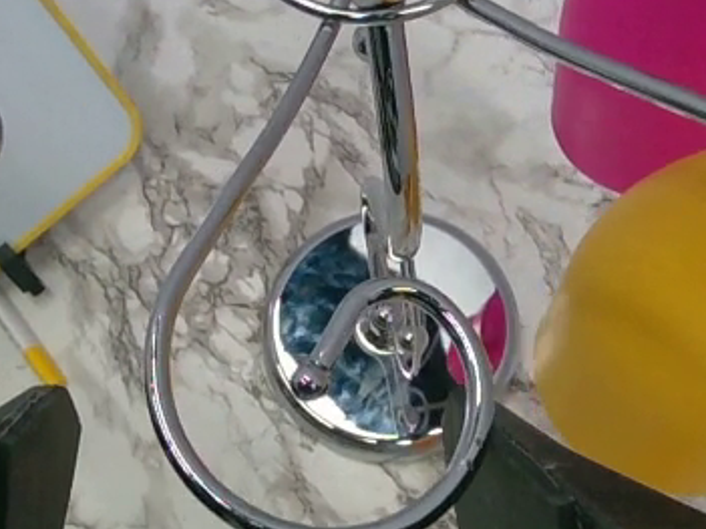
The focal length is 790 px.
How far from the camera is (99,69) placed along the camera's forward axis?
46.2cm

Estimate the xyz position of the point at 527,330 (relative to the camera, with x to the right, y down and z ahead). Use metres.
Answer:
(0.100, 0.039, 0.463)

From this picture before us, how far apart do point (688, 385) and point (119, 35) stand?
1.552 ft

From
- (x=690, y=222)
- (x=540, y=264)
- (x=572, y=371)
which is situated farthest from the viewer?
(x=540, y=264)

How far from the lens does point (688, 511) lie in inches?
3.43

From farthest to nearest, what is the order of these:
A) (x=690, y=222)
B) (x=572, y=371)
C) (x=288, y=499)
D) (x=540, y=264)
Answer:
1. (x=540, y=264)
2. (x=288, y=499)
3. (x=572, y=371)
4. (x=690, y=222)

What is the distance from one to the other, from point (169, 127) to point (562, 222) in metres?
0.259

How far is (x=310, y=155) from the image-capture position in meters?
0.510

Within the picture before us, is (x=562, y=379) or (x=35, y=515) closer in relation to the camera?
(x=35, y=515)

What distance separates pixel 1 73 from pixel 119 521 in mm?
265

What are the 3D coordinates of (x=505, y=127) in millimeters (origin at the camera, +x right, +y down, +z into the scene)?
(95, -86, 511)

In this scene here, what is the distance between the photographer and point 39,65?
0.444m

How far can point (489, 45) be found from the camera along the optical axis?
0.532m

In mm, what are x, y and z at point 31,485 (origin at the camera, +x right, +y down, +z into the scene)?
(-50, 34, 117)

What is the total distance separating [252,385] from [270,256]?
81mm

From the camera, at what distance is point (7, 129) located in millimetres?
446

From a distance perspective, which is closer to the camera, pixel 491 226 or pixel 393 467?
pixel 393 467

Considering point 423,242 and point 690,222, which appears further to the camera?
point 423,242

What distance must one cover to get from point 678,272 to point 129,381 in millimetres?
350

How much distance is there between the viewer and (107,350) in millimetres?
472

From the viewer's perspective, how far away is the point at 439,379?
43.4cm

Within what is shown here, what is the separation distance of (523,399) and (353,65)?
0.244 meters

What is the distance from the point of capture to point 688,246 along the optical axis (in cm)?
19.4
